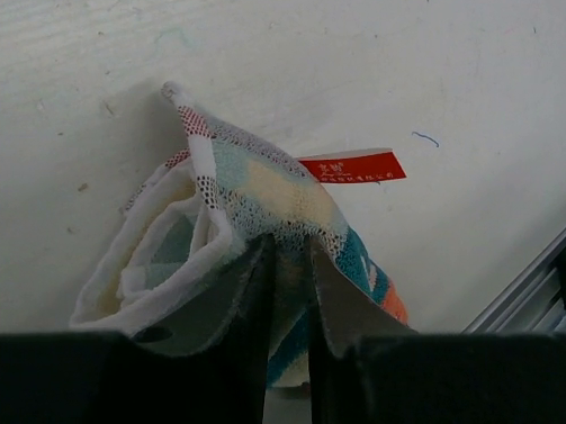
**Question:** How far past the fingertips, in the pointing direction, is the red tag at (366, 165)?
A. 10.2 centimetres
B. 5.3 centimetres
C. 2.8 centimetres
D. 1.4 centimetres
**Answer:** C. 2.8 centimetres

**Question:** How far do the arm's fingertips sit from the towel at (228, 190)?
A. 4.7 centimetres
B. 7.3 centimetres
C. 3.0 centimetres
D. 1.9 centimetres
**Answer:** C. 3.0 centimetres

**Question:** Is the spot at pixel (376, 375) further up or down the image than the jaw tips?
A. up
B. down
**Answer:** B. down

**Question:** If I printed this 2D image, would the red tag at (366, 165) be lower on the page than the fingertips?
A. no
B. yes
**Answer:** A. no

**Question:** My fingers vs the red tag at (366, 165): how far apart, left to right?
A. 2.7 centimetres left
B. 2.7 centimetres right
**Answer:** B. 2.7 centimetres right

